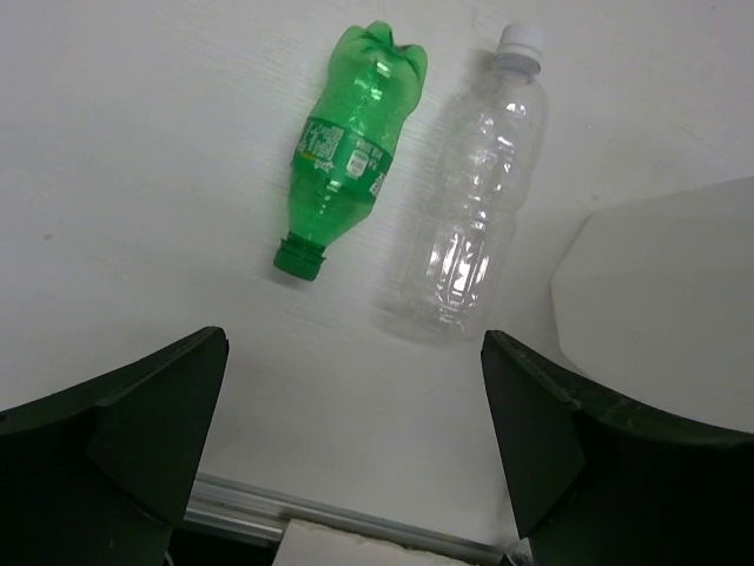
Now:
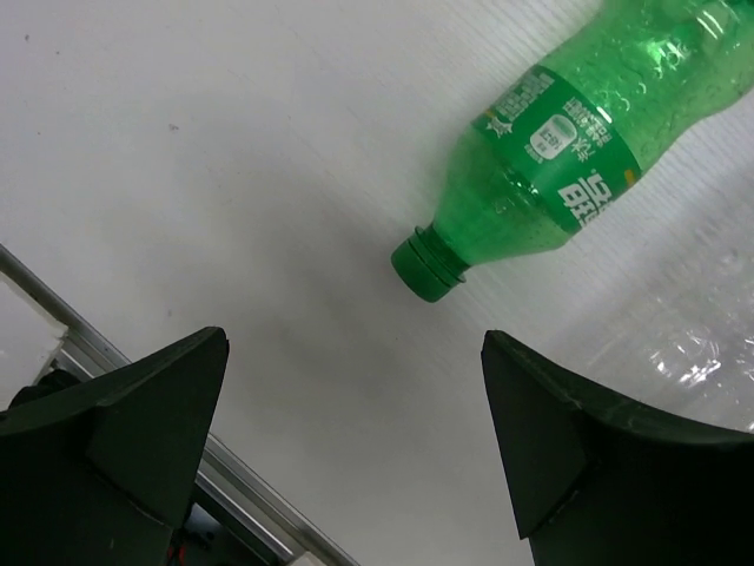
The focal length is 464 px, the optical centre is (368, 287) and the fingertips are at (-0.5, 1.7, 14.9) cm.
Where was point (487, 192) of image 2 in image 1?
[310, 203]
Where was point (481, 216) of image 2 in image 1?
[313, 218]
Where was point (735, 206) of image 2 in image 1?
[436, 145]
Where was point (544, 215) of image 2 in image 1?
[357, 202]
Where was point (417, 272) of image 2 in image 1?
[298, 264]
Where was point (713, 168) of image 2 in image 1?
[416, 130]
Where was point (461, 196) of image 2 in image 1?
[297, 210]
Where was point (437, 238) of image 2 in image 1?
[299, 239]
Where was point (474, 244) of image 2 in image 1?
[317, 235]
